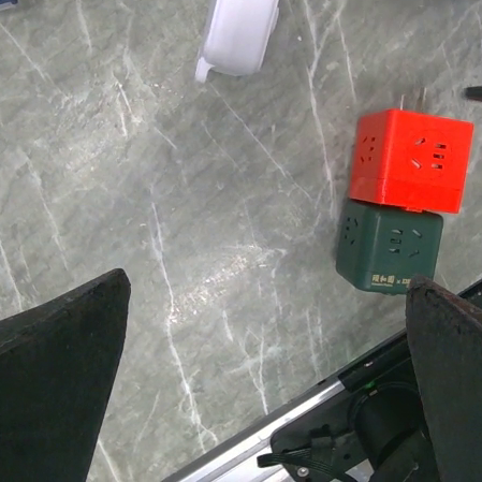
**Should a person facing the camera turn left to look at the red adapter?**
yes

**To retreat from the red adapter, should a gripper at the image's centre head right or left in the picture?**
left

**If the screen darkens row by row starting at the top, which of the dark green cube plug or the red adapter goes dark first?**
the red adapter

